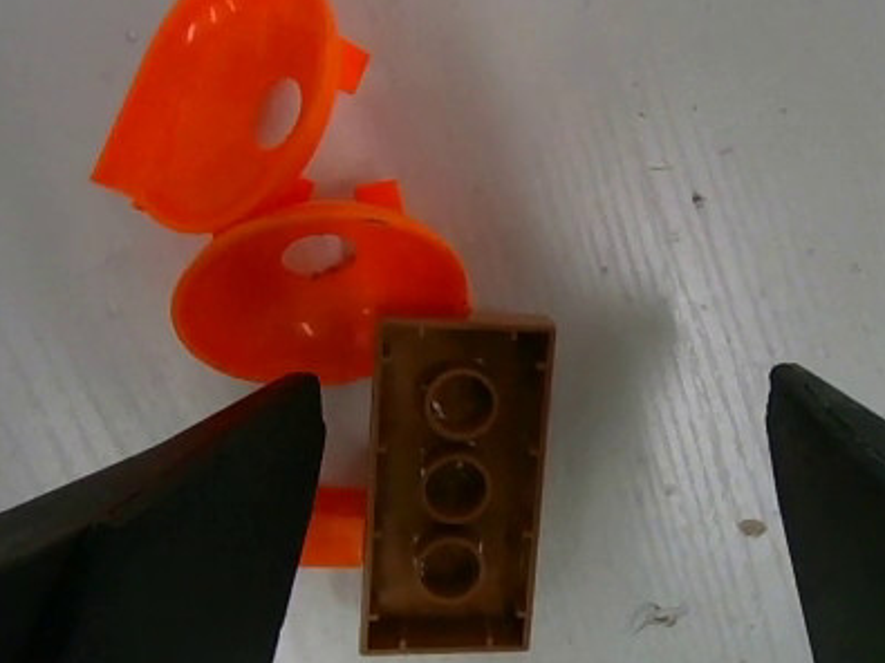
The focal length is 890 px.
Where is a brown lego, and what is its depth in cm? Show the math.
Position in the image: (460, 386)
Endpoints: (450, 650), (466, 321)
Size in pixels = √((466 − 450)² + (650 − 321)²) = 329 px
Real size ≈ 6.2 cm
Distance from the camera = focal length × real size ÷ size in pixels = 890 × 6.2 ÷ 329 = 16.8 cm
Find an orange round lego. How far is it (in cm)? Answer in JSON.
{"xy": [249, 32], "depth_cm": 14.7}
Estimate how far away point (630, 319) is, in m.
0.18
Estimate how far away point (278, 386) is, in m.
0.14
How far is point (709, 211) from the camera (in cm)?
17.6
